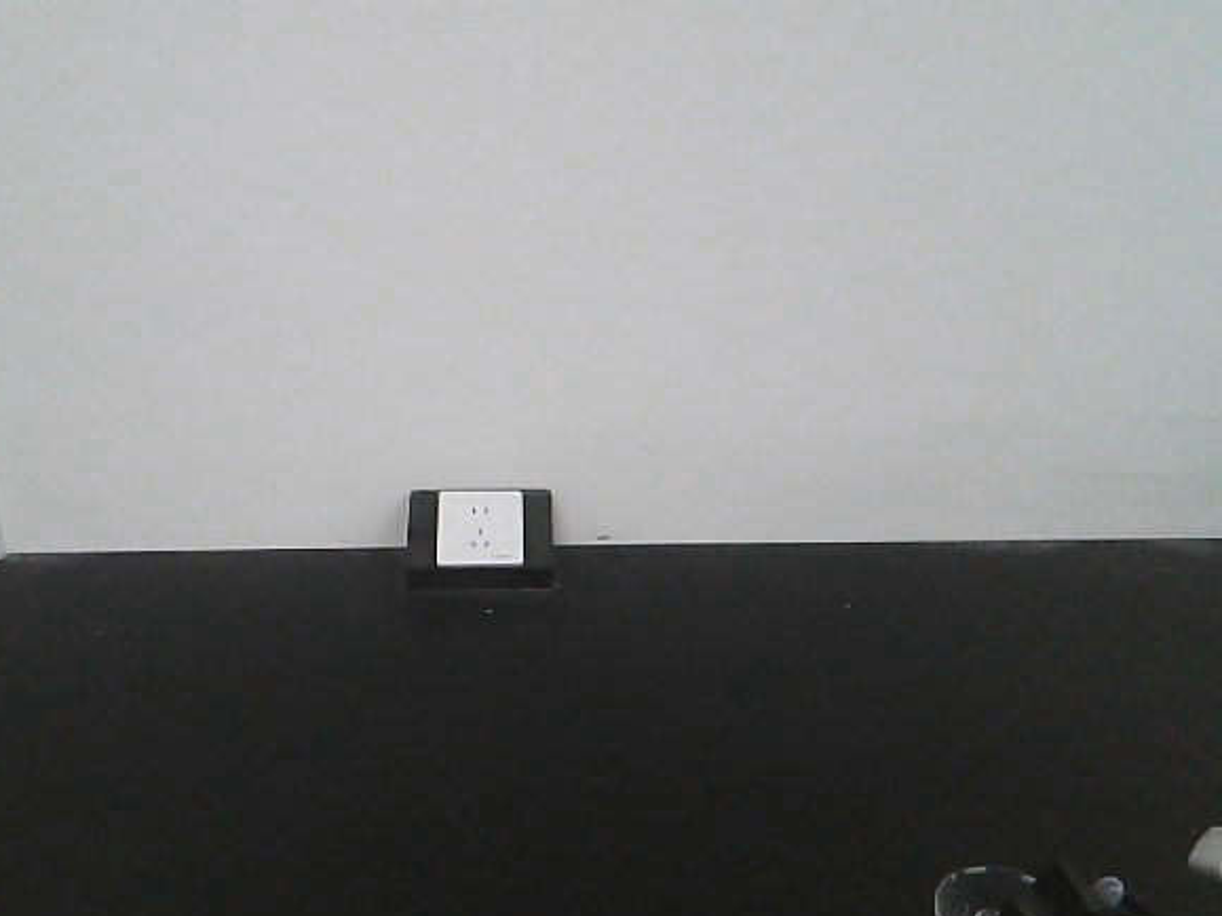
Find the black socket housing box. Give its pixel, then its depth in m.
(486, 539), 1.037 m
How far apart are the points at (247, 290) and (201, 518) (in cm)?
25.1
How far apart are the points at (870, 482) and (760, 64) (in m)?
0.432
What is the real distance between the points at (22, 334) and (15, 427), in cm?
10.1
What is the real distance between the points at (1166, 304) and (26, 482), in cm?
116.1
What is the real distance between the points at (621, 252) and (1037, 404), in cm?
46.5
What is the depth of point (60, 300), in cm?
99.4
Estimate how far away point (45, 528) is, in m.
1.093
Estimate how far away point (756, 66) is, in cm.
92.7
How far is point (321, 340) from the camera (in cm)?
100.7
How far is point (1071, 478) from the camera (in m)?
1.106
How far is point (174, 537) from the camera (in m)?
1.098
